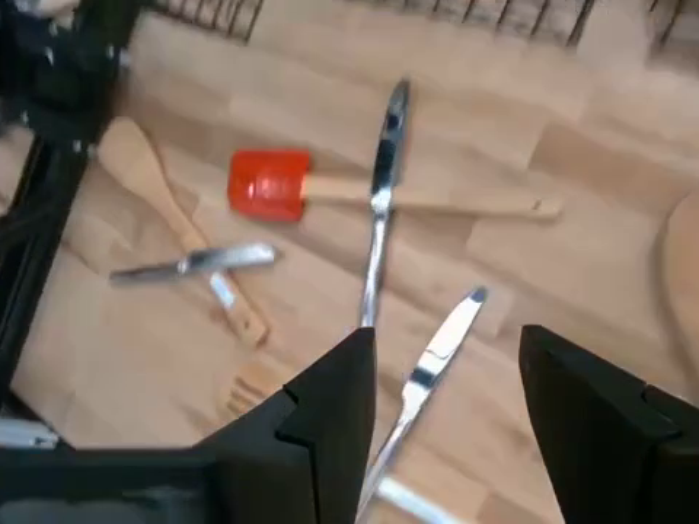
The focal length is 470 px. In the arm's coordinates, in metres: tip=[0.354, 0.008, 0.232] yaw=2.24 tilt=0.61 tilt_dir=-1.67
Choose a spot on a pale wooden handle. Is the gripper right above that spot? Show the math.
Pale wooden handle: pixel (507, 203)
Where the gripper would land: (584, 306)
Error right in the picture ≈ -0.052 m
Error up in the picture ≈ 0.076 m
Picture right, in the arm's axes = (cos(yaw), sin(yaw)) = (cos(2.24), sin(2.24)) = (-0.620, 0.784)
Picture up, in the arm's axes = (-sin(yaw), cos(yaw)) = (-0.784, -0.620)
Move = error right × picture right + error up × picture up = -0.052 × (-0.620, 0.784) + 0.076 × (-0.784, -0.620) = (-0.027, -0.088) m
Goal = tip + move = (0.354, 0.008) + (-0.027, -0.088) = (0.327, -0.080) m
Distance to move = √((-0.027)² + (-0.088)²) = 0.092 m
Lined up (within 0.02 m)? 0.092 ≥ 0.02, so no
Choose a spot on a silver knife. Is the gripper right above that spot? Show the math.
Silver knife: pixel (441, 348)
Where the gripper would land: (584, 306)
Error right in the picture ≈ -0.102 m
Error up in the picture ≈ -0.034 m
Picture right, in the arm's axes = (cos(yaw), sin(yaw)) = (cos(2.24), sin(2.24)) = (-0.620, 0.784)
Picture up, in the arm's axes = (-sin(yaw), cos(yaw)) = (-0.784, -0.620)
Move = error right × picture right + error up × picture up = -0.102 × (-0.620, 0.784) + (-0.034) × (-0.784, -0.620) = (0.090, -0.059) m
Goal = tip + move = (0.354, 0.008) + (0.090, -0.059) = (0.444, -0.051) m
Distance to move = √(0.090² + (-0.059)²) = 0.108 m
Lined up (within 0.02 m)? 0.108 ≥ 0.02, so no
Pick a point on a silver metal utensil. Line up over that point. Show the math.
Silver metal utensil: pixel (206, 261)
Where the gripper would land: (584, 306)
Error right in the picture ≈ -0.336 m
Error up in the picture ≈ 0.036 m
Picture right, in the arm's axes = (cos(yaw), sin(yaw)) = (cos(2.24), sin(2.24)) = (-0.620, 0.784)
Picture up, in the arm's axes = (-sin(yaw), cos(yaw)) = (-0.784, -0.620)
Move = error right × picture right + error up × picture up = -0.336 × (-0.620, 0.784) + 0.036 × (-0.784, -0.620) = (0.180, -0.286) m
Goal = tip + move = (0.354, 0.008) + (0.180, -0.286) = (0.534, -0.278) m
Distance to move = √(0.180² + (-0.286)²) = 0.338 m
Lined up before the move (within 0.02 m)? 0.338 ≥ 0.02, so no
